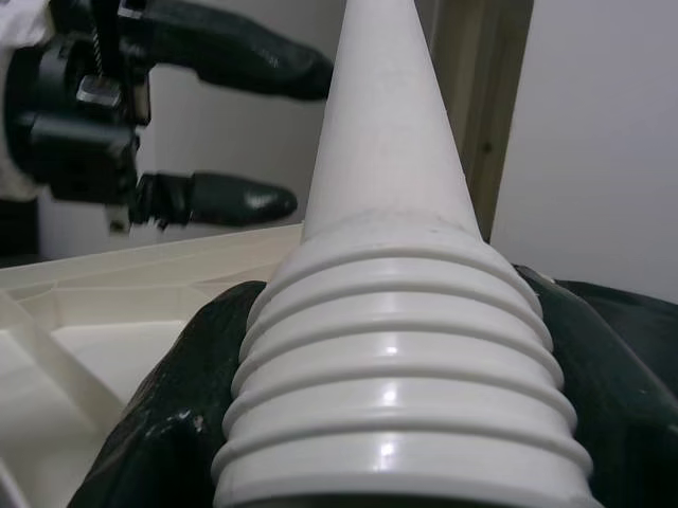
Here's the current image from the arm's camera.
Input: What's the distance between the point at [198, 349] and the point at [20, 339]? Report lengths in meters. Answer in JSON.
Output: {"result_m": 0.325}
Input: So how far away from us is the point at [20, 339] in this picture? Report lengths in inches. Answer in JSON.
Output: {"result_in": 12.2}
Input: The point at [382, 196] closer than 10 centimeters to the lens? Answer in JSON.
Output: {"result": true}
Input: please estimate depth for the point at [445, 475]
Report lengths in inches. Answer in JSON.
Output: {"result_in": 1.8}
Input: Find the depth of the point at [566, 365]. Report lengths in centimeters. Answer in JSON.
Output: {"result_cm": 6.3}
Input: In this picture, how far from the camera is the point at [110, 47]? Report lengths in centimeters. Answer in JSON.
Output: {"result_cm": 13.0}
